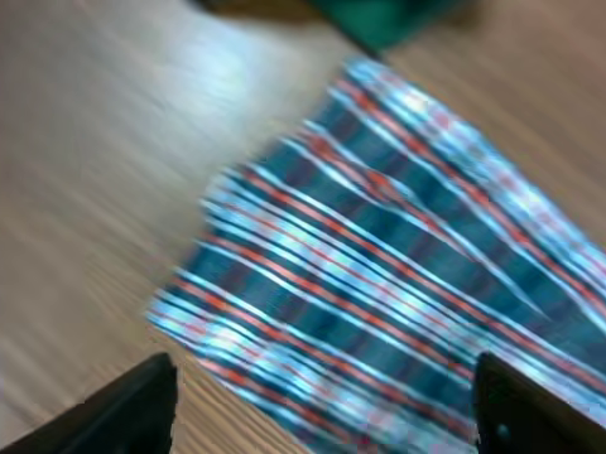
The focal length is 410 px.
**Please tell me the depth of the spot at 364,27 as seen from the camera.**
25.0 cm.

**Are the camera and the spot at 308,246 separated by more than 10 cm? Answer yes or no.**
Yes.

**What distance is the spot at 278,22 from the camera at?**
25.6 cm.

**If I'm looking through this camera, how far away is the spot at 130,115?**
26.7 cm.

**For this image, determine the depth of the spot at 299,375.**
27.6 cm.

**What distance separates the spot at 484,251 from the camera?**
26.3 cm.

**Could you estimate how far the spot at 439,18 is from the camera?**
25.1 cm.

